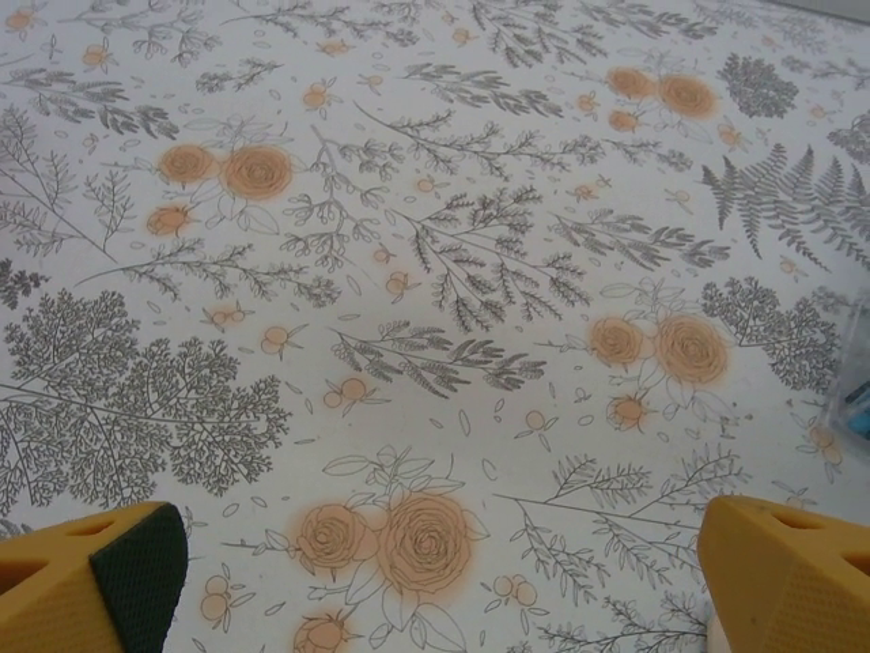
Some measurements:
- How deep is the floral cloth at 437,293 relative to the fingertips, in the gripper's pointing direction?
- The axial distance from the jaws to the floral cloth at 437,293 is 198 millimetres.
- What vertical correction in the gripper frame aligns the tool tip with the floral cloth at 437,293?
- The up/down move of the end effector in its own frame that lines it up with the floral cloth at 437,293 is 35 millimetres down.
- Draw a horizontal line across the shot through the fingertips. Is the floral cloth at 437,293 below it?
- No.
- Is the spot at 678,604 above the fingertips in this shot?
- No.
